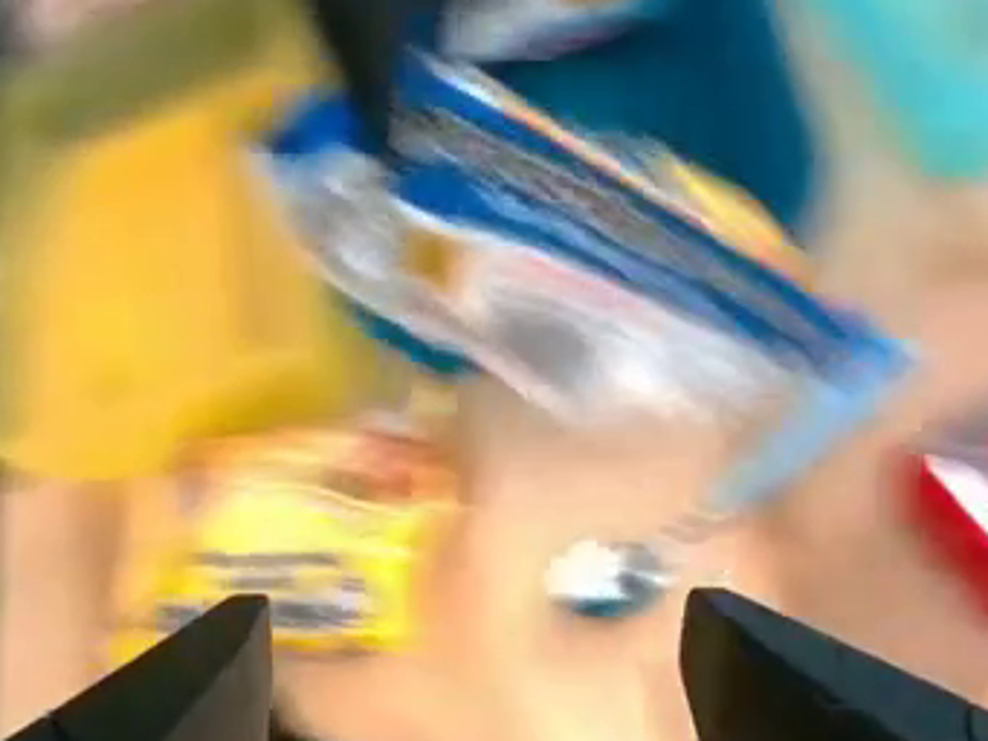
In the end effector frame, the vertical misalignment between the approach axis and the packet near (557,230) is 3.7 cm up.
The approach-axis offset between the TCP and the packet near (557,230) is 9.3 cm.
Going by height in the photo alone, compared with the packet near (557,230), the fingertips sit lower.
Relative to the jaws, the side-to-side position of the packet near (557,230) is 1.8 cm to the right.
